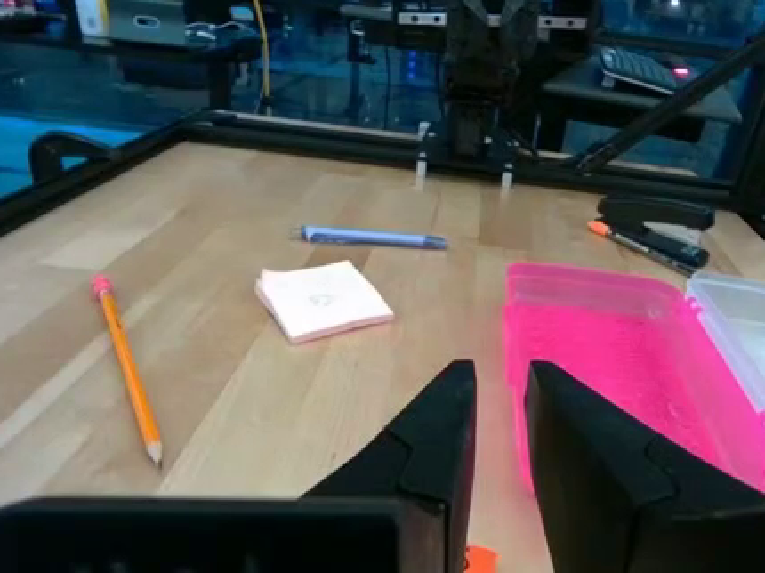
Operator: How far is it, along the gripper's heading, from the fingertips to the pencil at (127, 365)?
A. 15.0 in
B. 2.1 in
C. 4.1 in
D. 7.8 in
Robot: D. 7.8 in
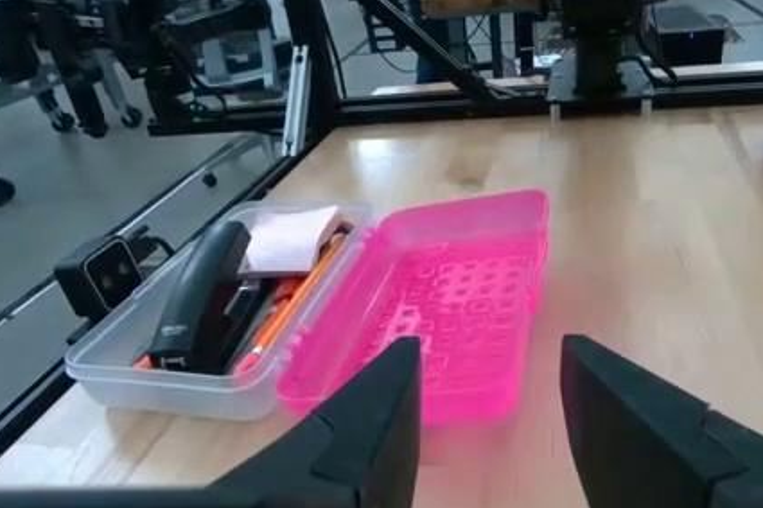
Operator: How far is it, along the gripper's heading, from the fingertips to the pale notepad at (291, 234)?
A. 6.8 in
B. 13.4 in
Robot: B. 13.4 in
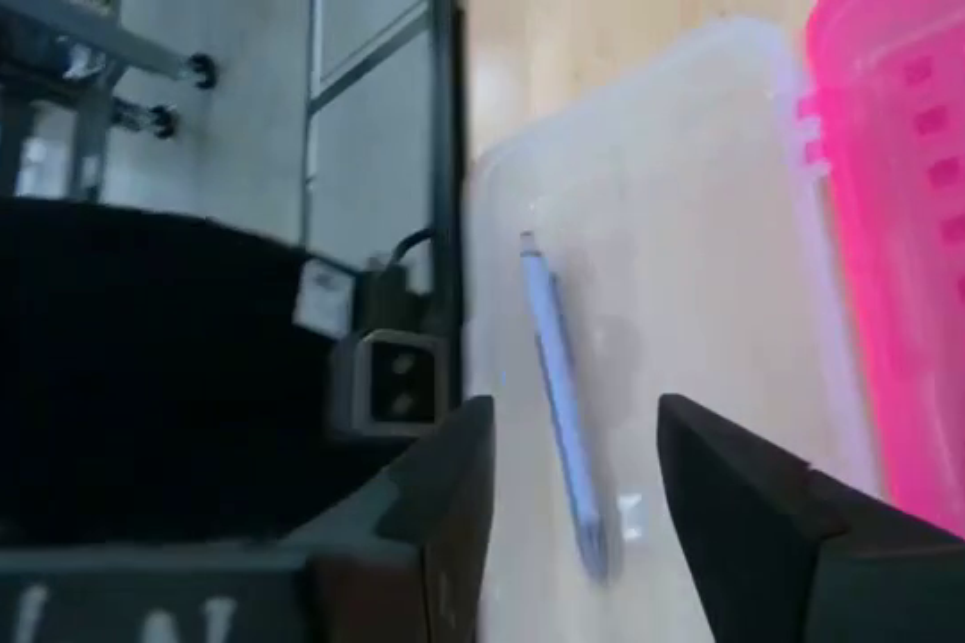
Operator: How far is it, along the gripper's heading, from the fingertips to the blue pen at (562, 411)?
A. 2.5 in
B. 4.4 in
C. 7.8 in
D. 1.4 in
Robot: B. 4.4 in
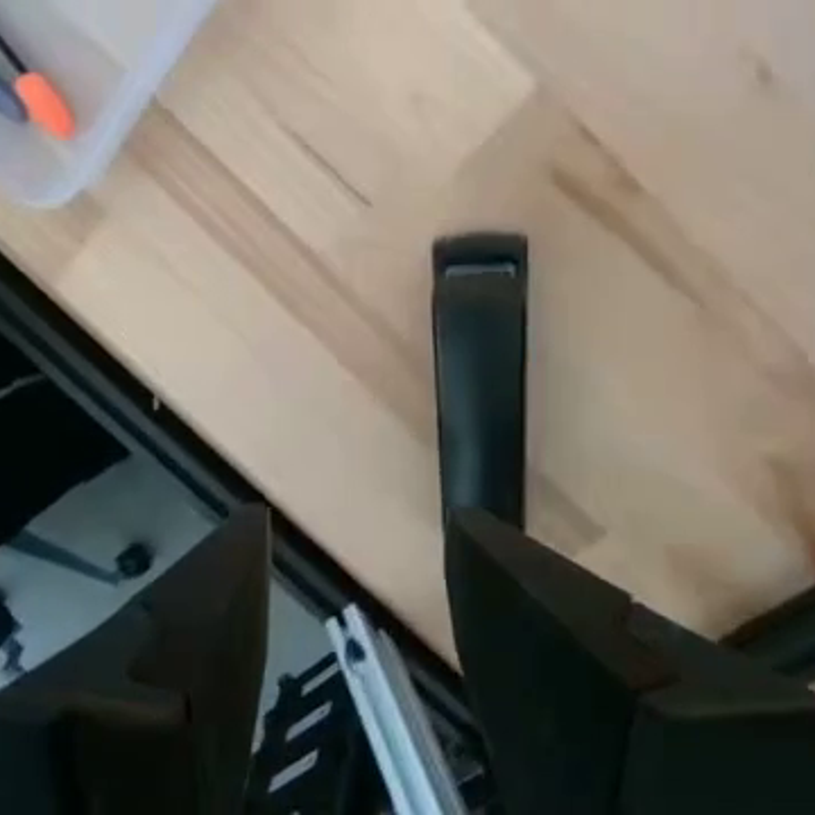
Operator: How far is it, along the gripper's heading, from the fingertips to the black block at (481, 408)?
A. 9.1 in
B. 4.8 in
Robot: B. 4.8 in
